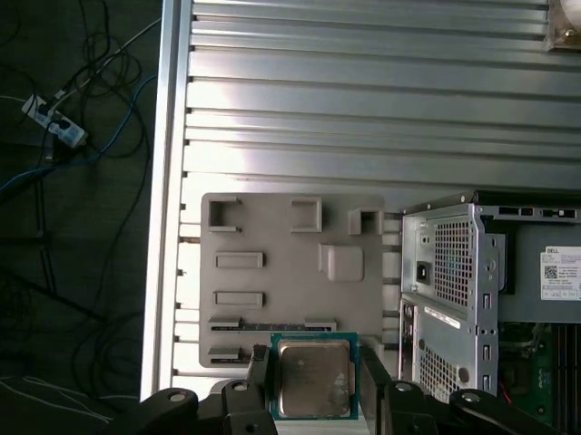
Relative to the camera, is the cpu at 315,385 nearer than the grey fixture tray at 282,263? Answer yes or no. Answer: Yes.
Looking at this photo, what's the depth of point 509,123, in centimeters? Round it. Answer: 45 cm.
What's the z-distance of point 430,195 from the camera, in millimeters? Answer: 443 mm.
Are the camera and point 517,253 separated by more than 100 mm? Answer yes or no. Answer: Yes.
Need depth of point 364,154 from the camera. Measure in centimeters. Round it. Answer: 44 cm.
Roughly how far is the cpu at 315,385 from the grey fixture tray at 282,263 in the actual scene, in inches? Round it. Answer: 11 in.
